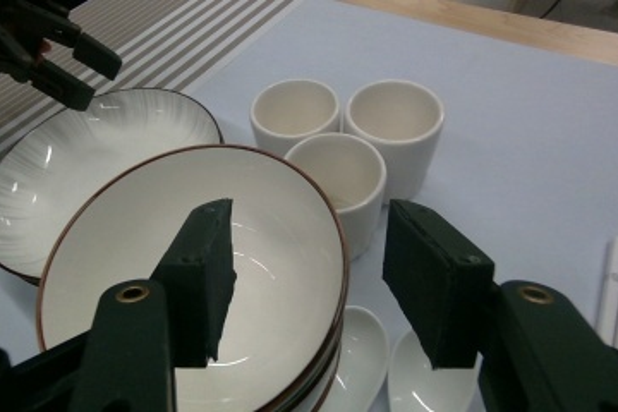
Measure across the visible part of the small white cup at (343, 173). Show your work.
True size ≈ 6.6 cm
Edge pixels: (319, 136), (376, 223)
Size in pixels = √((376 − 319)² + (223 − 136)²) = 104 px
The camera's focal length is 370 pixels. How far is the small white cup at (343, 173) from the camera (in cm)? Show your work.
Depth = focal length × true size ÷ size in pixels = 370 × 6.6 ÷ 104 = 23.5 cm
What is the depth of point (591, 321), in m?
0.218
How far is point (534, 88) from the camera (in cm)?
33.3
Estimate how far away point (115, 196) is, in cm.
16.5
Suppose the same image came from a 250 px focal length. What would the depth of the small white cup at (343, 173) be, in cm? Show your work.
Depth = focal length × true size ÷ size in pixels = 250 × 6.6 ÷ 104 = 15.9 cm
